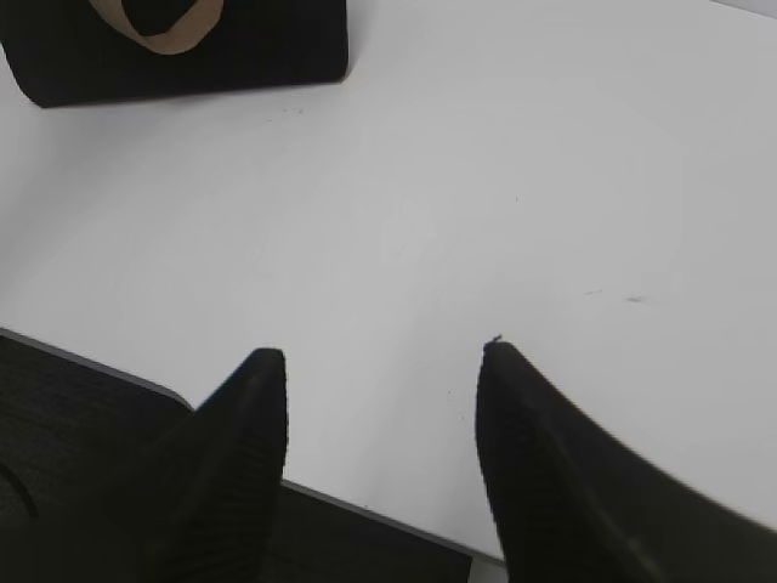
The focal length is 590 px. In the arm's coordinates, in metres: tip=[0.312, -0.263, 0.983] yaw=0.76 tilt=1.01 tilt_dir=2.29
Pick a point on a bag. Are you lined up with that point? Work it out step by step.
Bag: at (183, 50)
Where the gripper would land if lowered vertically: (352, 550)
Offset right in the picture ≈ -0.120 m
Offset up in the picture ≈ 0.310 m
Picture right, in the arm's axes = (cos(yaw), sin(yaw)) = (cos(0.76), sin(0.76)) = (0.725, 0.689)
Picture up, in the arm's axes = (-sin(yaw), cos(yaw)) = (-0.689, 0.725)
Move = offset right × picture right + offset up × picture up = -0.120 × (0.725, 0.689) + 0.310 × (-0.689, 0.725) = (-0.301, 0.142) m
Goal = tip + move = (0.312, -0.263) + (-0.301, 0.142) = (0.011, -0.121) m
Distance to move = √((-0.301)² + 0.142²) = 0.333 m
Lined up (within 0.02 m)? 0.333 ≥ 0.02, so no
